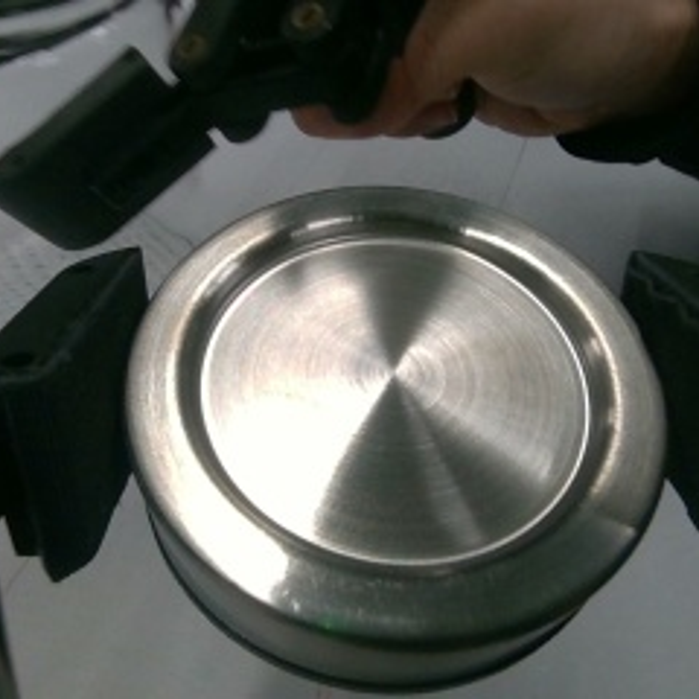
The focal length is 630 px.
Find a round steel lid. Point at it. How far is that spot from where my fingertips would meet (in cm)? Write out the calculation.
Where the fingertips would meet: at (371, 322), depth: about 10.8 cm
Round steel lid: at (397, 400), depth: about 8.1 cm
Forward = object depth - fingertip depth = 8.1 - 10.8 = -2.7 cm
Right of the fingertips: about 0.2 cm
Down from the fingertips: about 1.1 cm
Total distance = sqrt(forward^2 + right^2 + down^2) = sqrt((-2.7)^2 + 0.2^2 + 1.1^2) = 2.9 cm
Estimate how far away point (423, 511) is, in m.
0.074
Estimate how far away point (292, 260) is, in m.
0.092
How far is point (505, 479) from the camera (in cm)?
7.6
